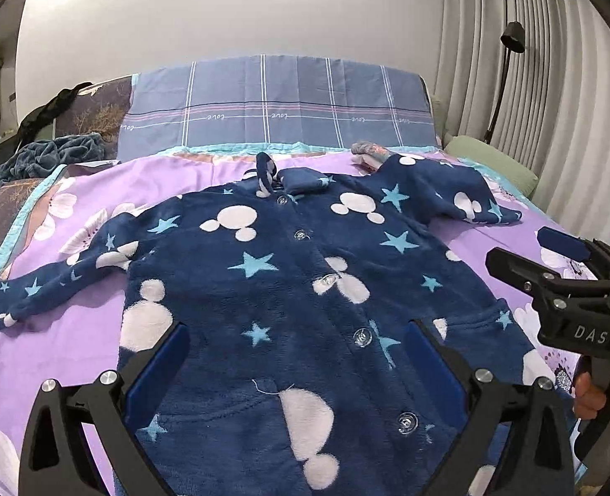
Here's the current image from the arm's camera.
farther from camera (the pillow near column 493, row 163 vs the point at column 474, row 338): the pillow near column 493, row 163
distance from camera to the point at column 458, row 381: 64 millimeters
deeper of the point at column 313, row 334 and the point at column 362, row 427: the point at column 313, row 334
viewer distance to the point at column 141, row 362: 72 millimeters
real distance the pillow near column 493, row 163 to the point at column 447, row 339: 1147 millimeters
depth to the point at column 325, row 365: 198 millimeters
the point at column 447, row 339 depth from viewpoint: 219 millimeters
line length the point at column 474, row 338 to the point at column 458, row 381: 208 millimeters
